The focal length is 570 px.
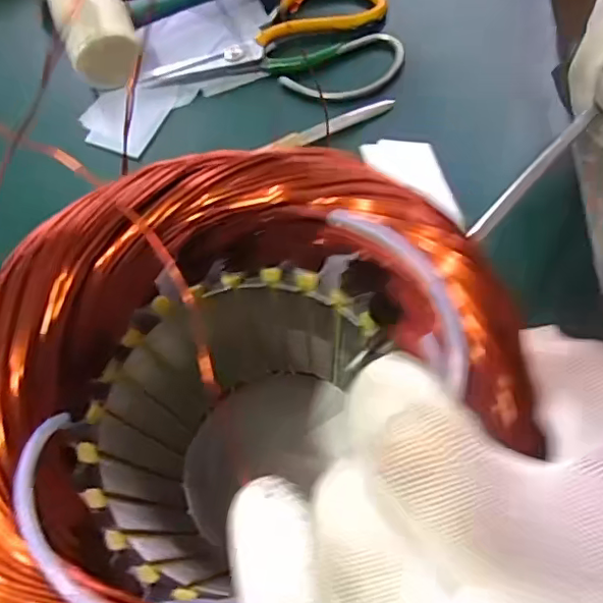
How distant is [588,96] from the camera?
254 millimetres

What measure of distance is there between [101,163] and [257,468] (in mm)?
237

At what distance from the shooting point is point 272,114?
0.399 m

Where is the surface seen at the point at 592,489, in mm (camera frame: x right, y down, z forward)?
(53, 34, 101)

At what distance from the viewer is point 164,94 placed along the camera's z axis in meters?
0.406

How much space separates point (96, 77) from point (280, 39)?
13.1 centimetres

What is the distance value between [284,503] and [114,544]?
0.194 ft

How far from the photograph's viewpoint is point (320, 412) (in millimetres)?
305

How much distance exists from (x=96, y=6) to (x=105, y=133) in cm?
8.4

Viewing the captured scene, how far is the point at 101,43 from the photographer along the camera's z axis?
0.378 m

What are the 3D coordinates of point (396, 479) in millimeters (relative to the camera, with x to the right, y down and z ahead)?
(18, 32, 103)

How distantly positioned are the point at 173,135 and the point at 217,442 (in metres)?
0.221

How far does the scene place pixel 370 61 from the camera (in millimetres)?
392

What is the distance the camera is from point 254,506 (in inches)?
4.64

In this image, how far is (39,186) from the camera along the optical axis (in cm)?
40.0

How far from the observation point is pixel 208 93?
407 millimetres

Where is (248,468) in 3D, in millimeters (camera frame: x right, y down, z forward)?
(-24, 80, 284)
